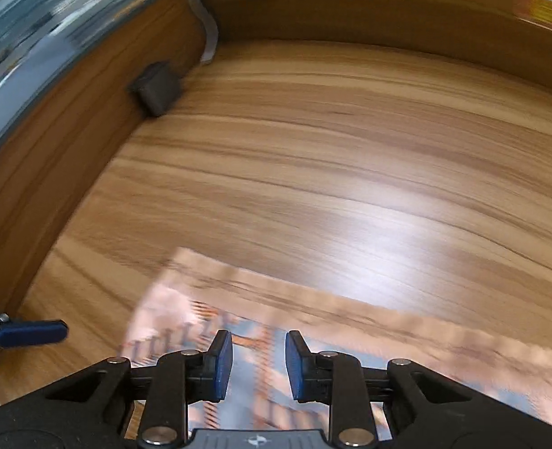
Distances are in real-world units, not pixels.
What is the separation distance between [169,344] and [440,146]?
0.970ft

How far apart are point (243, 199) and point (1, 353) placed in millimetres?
367

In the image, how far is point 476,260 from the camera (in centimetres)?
22.1

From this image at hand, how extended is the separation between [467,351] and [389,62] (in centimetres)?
33.7

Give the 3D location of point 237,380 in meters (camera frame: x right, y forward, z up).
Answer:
(-0.026, 0.217, -0.110)

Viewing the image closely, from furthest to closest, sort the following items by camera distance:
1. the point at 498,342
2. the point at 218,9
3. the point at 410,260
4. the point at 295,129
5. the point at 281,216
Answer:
the point at 218,9 → the point at 295,129 → the point at 281,216 → the point at 410,260 → the point at 498,342

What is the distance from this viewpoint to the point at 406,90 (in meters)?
0.33

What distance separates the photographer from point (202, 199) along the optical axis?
31.9 centimetres

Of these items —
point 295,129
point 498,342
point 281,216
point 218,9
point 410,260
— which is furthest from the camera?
point 218,9

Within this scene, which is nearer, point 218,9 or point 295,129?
point 295,129

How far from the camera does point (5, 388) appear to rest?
26.1cm

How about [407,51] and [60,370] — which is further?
[407,51]

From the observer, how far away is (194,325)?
9.76 inches

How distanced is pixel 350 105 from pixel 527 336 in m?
0.28

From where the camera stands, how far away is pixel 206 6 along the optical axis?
0.45m

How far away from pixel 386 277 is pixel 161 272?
19.2cm

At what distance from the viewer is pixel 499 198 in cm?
24.1

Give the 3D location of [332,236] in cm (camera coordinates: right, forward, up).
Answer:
(4.5, 26.2, -0.9)

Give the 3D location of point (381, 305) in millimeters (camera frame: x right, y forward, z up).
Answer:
(76, 224, -55)

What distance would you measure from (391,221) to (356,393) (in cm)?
20.3

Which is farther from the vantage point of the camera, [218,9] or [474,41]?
[218,9]

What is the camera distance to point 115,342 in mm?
259

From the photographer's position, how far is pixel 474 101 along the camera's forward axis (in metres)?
0.30
